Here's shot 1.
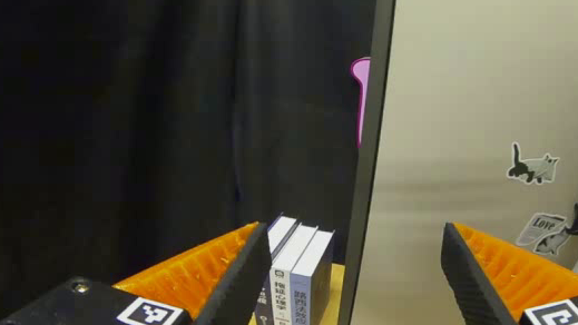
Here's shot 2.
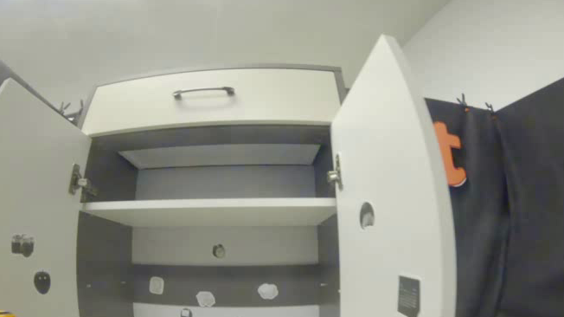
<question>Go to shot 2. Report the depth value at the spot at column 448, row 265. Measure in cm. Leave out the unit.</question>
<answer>16.7</answer>
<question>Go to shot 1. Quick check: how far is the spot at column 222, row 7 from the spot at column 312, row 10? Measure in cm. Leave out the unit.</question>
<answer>21.4</answer>
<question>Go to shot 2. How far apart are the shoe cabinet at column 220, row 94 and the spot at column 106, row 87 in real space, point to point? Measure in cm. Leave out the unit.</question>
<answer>24.2</answer>
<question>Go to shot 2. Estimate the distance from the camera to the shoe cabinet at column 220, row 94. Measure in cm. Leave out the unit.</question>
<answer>46.2</answer>
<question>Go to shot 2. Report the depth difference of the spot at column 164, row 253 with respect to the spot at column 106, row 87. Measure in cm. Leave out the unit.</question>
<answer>12.6</answer>
